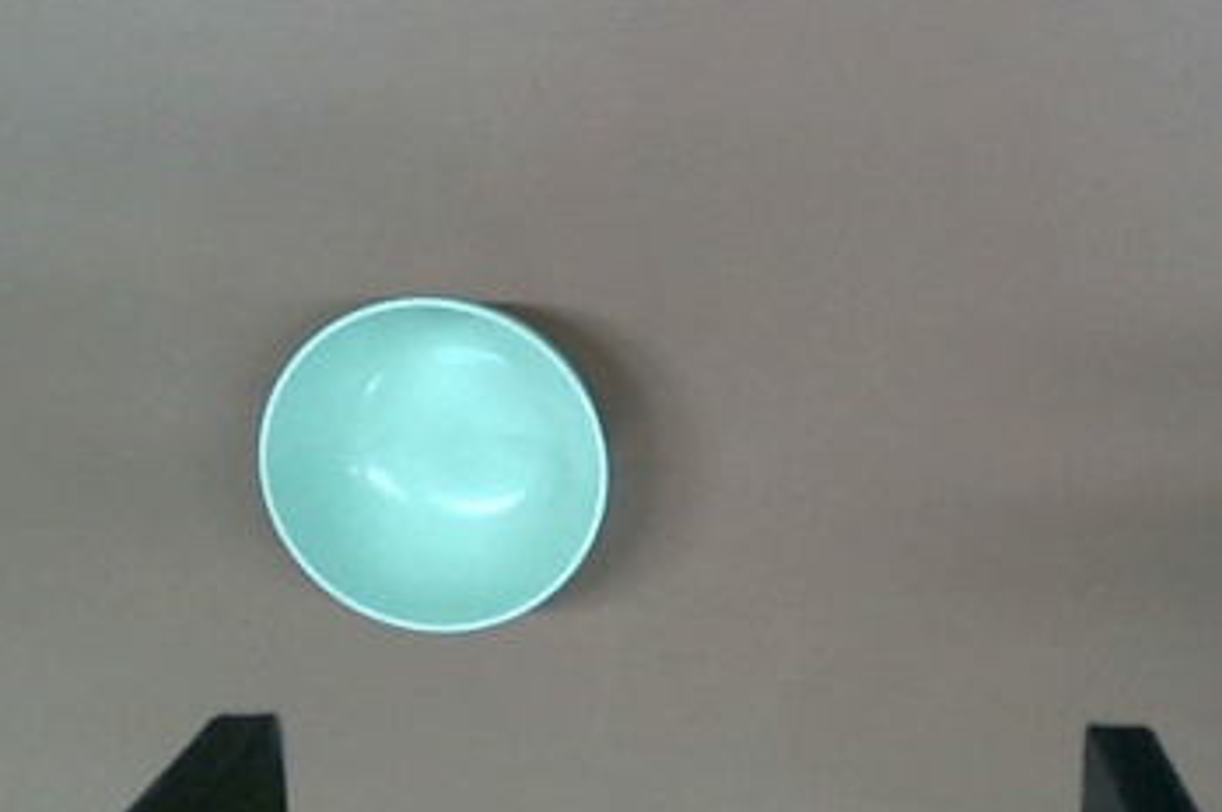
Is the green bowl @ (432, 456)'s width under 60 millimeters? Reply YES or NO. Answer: NO
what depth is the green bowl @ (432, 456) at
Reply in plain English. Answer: The distance between the lens and the green bowl @ (432, 456) is 22.3 inches.
